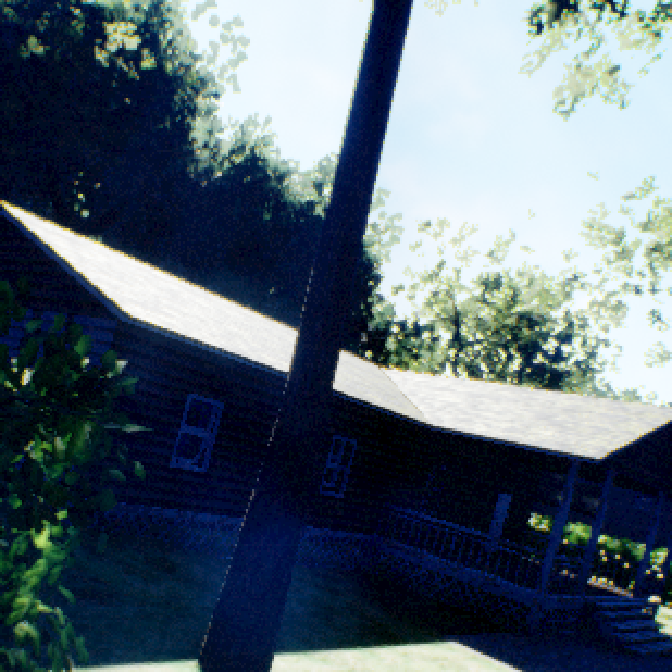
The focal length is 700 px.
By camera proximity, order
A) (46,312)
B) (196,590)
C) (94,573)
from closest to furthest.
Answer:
(94,573) < (196,590) < (46,312)

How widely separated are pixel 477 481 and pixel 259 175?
33.8 metres

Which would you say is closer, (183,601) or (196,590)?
(183,601)

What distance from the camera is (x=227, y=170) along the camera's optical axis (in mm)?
50703

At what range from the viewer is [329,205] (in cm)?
962

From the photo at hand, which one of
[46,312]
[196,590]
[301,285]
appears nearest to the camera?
[196,590]

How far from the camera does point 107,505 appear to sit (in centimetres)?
216

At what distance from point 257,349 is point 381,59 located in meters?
7.12

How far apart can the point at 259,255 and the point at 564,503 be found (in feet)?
121

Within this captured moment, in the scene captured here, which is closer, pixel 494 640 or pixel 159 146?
pixel 494 640

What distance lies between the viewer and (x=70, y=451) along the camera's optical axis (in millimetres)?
2123

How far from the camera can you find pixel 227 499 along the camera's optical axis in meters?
15.3

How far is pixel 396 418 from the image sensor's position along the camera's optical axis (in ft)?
59.6

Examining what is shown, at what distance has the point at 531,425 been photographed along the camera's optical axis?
62.8 ft

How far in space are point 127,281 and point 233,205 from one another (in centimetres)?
3891

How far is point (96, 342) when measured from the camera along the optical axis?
13018 mm

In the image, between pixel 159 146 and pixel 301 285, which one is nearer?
pixel 159 146

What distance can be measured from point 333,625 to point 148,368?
6.05 metres

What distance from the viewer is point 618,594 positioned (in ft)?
74.2

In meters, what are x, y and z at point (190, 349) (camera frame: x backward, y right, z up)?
(-14.14, -3.03, -0.29)

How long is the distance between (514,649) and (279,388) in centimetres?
769

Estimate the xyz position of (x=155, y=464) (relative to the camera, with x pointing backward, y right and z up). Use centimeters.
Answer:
(-1366, -370, -262)

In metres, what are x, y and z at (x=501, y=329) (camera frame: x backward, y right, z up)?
(-64.99, 14.34, 0.23)
